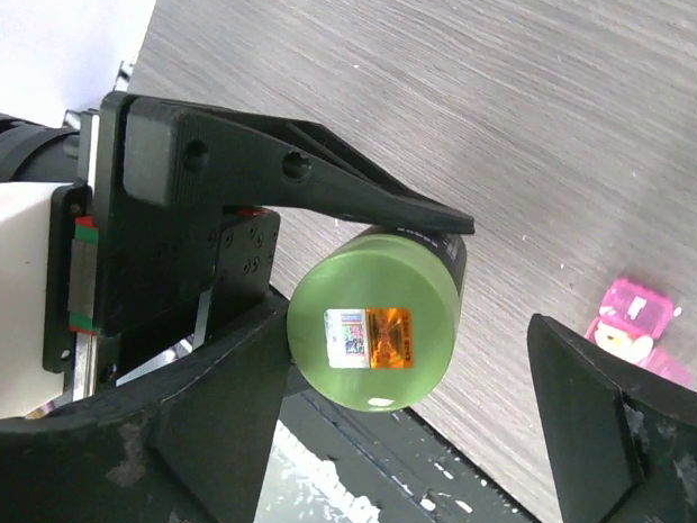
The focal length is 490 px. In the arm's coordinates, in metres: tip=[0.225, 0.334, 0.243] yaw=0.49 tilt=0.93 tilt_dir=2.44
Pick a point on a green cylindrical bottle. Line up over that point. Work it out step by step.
Green cylindrical bottle: pixel (379, 297)
Going straight down, the gripper lands at: (406, 323)
Gap right in the image ≈ 0.000 m
Gap up in the image ≈ 0.009 m
Image right, in the arm's axes = (cos(yaw), sin(yaw)) = (cos(0.49), sin(0.49)) = (0.882, 0.471)
Image up, in the arm's axes = (-sin(yaw), cos(yaw)) = (-0.471, 0.882)
Move = gap right × image right + gap up × image up = 0.000 × (0.882, 0.471) + 0.009 × (-0.471, 0.882) = (-0.004, 0.008) m
Goal = tip + move = (0.225, 0.334) + (-0.004, 0.008) = (0.221, 0.342) m
Distance to move = √((-0.004)² + 0.008²) = 0.009 m
Lined up to begin with (within 0.02 m)? 0.009 < 0.02, so yes
